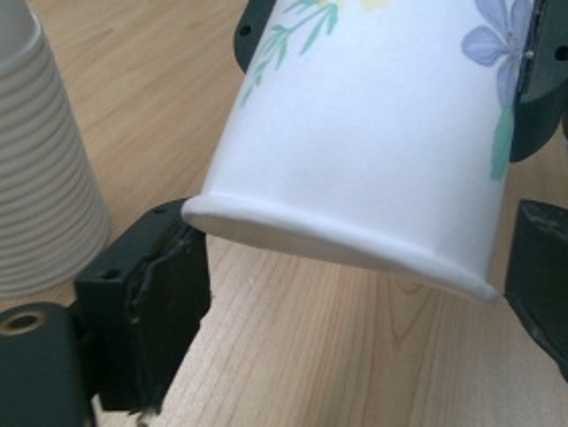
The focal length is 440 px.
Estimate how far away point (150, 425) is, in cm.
16.1
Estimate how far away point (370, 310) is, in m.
0.209
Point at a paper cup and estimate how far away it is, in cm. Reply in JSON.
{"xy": [358, 166], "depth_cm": 8.0}
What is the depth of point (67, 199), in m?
0.181
